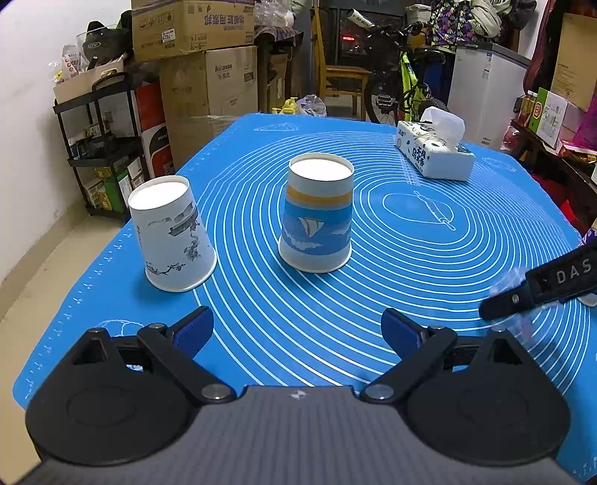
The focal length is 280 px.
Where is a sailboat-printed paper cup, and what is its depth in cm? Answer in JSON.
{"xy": [317, 213], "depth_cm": 20.0}
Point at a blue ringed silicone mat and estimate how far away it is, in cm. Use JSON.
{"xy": [410, 239], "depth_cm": 26.7}
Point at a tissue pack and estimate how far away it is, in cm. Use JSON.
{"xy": [435, 153], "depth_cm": 34.3}
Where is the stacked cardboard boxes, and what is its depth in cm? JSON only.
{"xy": [209, 80], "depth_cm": 79.6}
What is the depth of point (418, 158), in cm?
37.7
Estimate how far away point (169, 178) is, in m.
0.197
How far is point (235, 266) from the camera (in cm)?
23.4
